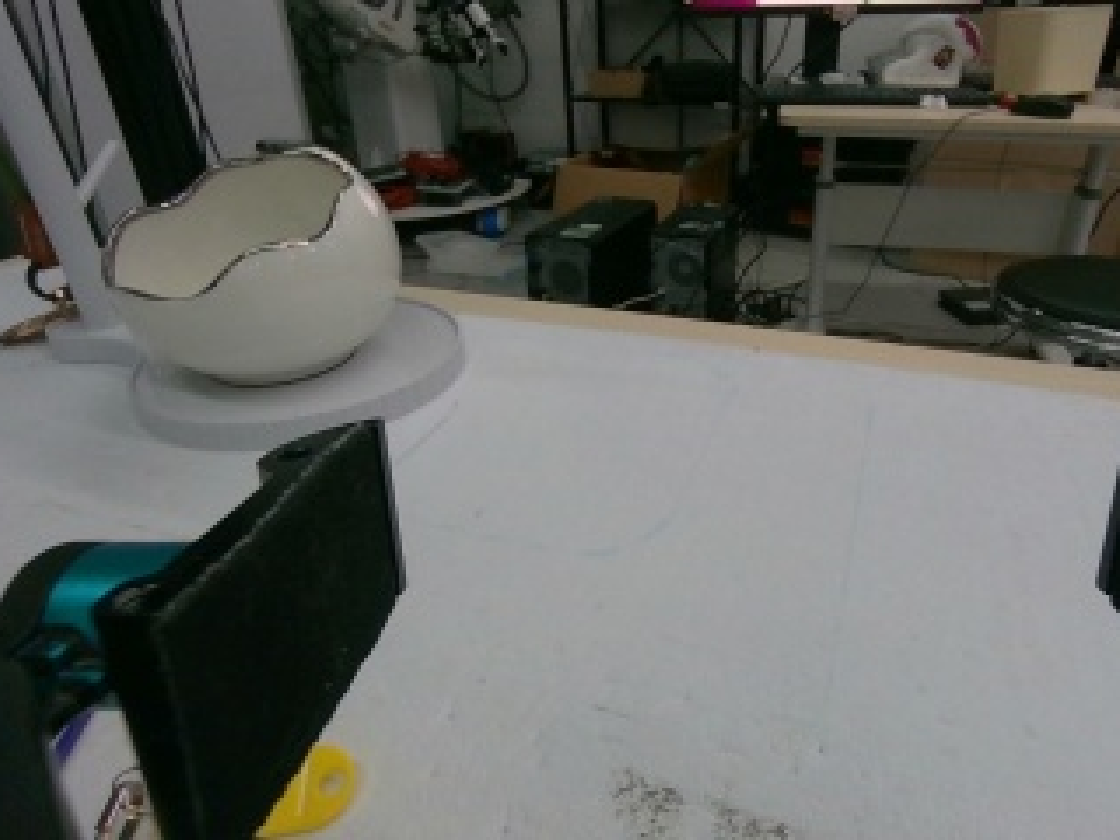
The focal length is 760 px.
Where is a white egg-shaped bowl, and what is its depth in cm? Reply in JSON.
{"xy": [253, 267], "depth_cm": 32.8}
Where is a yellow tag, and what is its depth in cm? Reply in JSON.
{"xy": [330, 771], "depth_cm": 20.4}
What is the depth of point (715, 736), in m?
0.22
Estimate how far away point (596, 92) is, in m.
2.98
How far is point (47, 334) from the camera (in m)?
0.44
